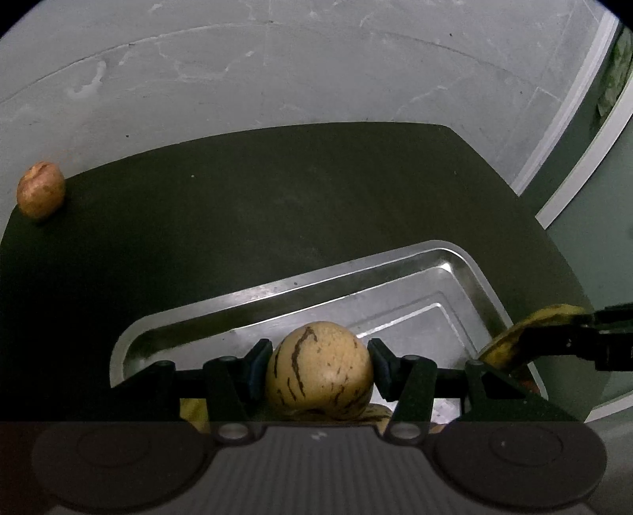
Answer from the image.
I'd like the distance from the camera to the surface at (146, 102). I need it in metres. 0.224 metres
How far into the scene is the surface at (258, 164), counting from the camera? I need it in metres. 0.288 metres
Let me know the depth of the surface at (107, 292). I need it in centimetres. 18.4 centimetres
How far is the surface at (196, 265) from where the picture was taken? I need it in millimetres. 210 millimetres
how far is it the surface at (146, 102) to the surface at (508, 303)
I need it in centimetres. 40.9 centimetres
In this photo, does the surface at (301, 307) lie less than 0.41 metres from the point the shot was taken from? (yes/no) yes
